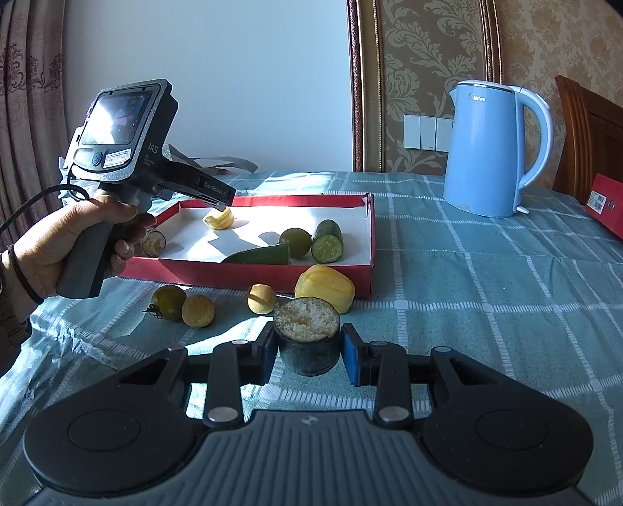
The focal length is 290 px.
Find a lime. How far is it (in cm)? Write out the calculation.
Position in the image: (295, 241)
Edge pixels: (287, 229), (306, 253)
Apparent size = sqrt((306 - 287)^2 + (253 - 229)^2) = 31 px
Actual size: about 3.4 cm
Distance from the camera = focal length * actual size / apparent size = 290 * 3.4 / 31 = 31.8 cm
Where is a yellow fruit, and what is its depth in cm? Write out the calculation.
Position in the image: (325, 288)
Edge pixels: (299, 277), (354, 297)
Apparent size = sqrt((354 - 299)^2 + (297 - 277)^2) = 59 px
Actual size: about 4.8 cm
Distance from the camera = focal length * actual size / apparent size = 290 * 4.8 / 59 = 23.6 cm
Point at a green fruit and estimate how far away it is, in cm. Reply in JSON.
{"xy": [168, 297], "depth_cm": 24.0}
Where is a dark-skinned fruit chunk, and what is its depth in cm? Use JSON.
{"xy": [308, 339], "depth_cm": 12.2}
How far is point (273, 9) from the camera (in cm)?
61.2
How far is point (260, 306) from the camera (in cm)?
24.7
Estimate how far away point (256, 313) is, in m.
0.25
